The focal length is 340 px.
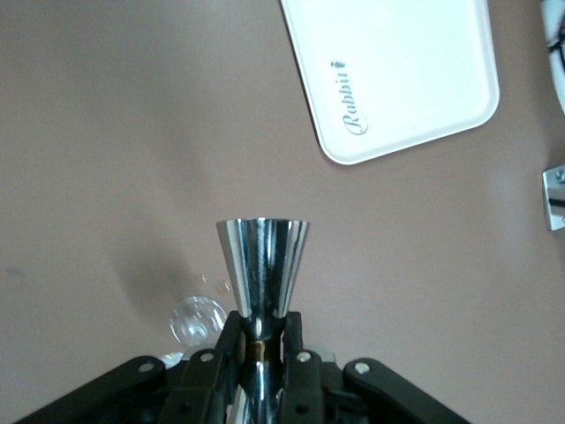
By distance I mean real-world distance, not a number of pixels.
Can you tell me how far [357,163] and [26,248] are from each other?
15.58 inches

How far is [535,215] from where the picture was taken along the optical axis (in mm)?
438

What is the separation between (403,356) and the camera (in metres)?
0.459

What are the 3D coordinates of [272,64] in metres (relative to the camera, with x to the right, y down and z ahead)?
(-0.014, -0.168, 0.378)

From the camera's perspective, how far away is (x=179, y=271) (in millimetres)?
409

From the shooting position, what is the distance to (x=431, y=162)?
0.415 meters

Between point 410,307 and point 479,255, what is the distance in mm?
113

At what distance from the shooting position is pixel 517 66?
1.324 ft

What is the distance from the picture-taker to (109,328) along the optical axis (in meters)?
0.413

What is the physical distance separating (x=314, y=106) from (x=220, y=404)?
342 millimetres

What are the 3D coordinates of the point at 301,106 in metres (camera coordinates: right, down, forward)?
(0.018, -0.124, 0.389)

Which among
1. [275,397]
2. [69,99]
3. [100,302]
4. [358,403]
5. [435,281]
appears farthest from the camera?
[435,281]

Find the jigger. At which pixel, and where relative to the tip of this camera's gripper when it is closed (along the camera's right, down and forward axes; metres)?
[264,265], offset (0.002, -0.043, -0.031)

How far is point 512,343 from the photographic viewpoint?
1.545 ft

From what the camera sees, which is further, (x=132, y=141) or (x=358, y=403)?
(x=132, y=141)

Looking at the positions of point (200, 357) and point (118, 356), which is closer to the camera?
point (200, 357)

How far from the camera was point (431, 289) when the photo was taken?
44.5 cm

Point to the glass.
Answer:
[198, 320]

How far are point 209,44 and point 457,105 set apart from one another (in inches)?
11.59
